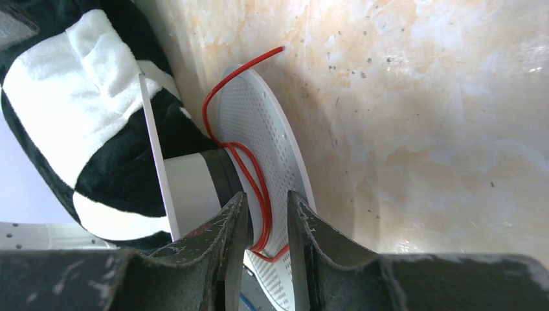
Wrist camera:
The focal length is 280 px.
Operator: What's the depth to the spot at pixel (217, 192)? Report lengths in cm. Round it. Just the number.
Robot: 19
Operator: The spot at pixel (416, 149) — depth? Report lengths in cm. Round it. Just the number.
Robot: 12
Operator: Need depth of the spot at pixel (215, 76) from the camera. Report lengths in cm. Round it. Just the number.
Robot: 27
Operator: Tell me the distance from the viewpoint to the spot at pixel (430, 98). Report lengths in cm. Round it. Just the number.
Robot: 11
